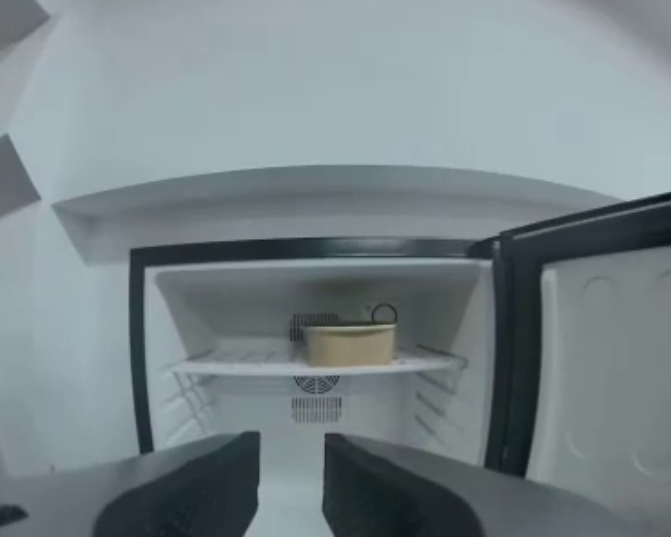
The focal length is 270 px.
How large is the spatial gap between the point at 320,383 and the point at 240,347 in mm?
156

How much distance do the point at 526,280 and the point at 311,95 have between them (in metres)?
0.636

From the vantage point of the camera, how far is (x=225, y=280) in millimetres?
323

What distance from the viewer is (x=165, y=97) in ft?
1.981

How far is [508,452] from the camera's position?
216 mm

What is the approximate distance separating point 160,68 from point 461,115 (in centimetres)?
83.8

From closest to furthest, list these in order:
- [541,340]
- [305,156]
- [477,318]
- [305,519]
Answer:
[541,340] → [477,318] → [305,519] → [305,156]

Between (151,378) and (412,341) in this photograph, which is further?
(412,341)

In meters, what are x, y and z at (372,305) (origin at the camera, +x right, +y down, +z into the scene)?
(0.067, 0.065, 0.484)

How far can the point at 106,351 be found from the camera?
2.100 ft

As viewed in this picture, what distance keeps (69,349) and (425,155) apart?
110.9 cm

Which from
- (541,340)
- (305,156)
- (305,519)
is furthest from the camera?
(305,156)

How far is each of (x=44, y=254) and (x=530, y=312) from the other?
101.2cm

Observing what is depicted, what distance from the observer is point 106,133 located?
0.574 meters

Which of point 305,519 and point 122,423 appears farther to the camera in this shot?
point 122,423

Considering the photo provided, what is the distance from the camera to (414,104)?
0.660 metres

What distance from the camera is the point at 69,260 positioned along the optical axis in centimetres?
60.0

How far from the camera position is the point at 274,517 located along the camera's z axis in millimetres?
387

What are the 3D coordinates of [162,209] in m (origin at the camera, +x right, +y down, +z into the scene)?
(-0.516, -0.193, 0.730)

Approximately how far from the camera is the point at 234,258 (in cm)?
27.0

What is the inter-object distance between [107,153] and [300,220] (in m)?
0.564

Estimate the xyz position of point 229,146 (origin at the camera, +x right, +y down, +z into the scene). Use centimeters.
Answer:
(-24.0, -29.4, 59.6)
